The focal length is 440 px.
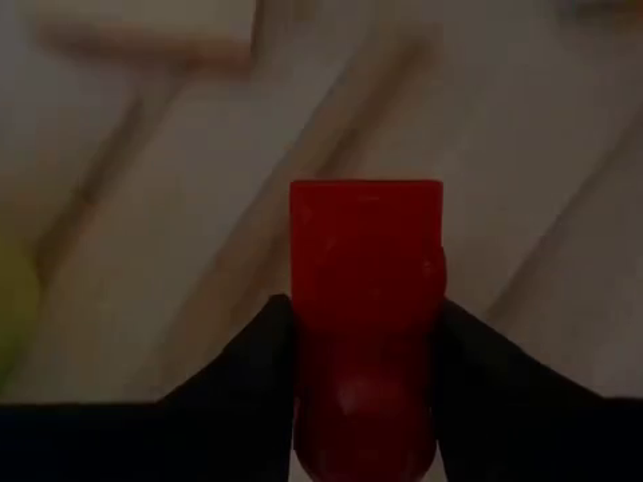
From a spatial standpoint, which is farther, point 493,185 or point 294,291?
point 493,185

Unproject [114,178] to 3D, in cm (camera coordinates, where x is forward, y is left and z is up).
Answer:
(15.4, 7.4, 2.2)

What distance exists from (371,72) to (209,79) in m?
0.057

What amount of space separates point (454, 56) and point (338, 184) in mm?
92

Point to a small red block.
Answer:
(365, 334)

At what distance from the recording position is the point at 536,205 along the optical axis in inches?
6.16

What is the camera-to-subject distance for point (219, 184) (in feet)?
0.507

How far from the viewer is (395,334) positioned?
0.087m

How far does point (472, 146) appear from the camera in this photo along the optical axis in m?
0.155

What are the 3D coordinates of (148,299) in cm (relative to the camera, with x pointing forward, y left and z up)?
(15.7, 6.3, -2.1)

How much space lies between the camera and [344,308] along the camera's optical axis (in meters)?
0.087

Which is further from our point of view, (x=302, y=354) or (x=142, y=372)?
(x=142, y=372)

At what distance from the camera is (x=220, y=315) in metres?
0.158

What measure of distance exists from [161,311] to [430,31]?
0.138 m

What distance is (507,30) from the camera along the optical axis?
15.2 centimetres

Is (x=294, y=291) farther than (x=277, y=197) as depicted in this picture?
No

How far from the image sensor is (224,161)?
0.505ft

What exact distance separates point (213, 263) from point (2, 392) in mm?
94
